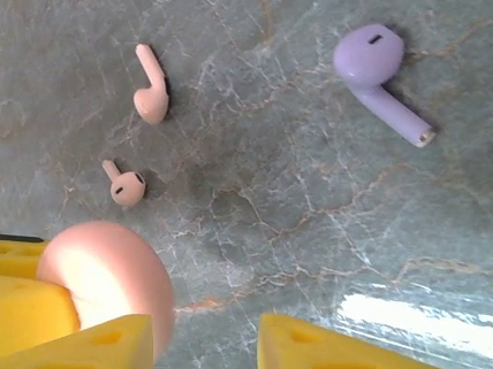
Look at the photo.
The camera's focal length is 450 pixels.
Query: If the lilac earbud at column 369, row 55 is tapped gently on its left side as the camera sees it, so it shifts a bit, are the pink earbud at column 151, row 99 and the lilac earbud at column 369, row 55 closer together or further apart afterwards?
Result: further apart
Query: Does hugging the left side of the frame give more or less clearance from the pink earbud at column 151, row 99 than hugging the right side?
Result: less
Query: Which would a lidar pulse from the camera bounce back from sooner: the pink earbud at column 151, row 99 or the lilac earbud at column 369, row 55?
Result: the lilac earbud
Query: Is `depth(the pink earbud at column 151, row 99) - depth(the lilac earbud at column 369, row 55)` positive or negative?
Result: positive
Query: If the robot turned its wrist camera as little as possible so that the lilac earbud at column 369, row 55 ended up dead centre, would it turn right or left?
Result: right
